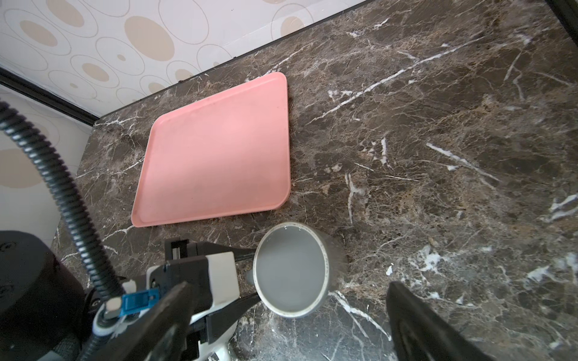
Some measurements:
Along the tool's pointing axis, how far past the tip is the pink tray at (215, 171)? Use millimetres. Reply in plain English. Moving straight along its axis, the tool tip reaches the level of the pink tray after 308 mm.
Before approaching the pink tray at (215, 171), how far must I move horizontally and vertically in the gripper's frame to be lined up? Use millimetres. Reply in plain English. Aligning the claw with the pink tray at (215, 171) in the gripper's own frame takes 142 mm left and 83 mm down.
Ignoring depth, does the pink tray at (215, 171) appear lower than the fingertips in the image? No.
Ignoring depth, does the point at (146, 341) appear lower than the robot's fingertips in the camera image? Yes.
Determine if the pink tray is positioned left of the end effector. yes
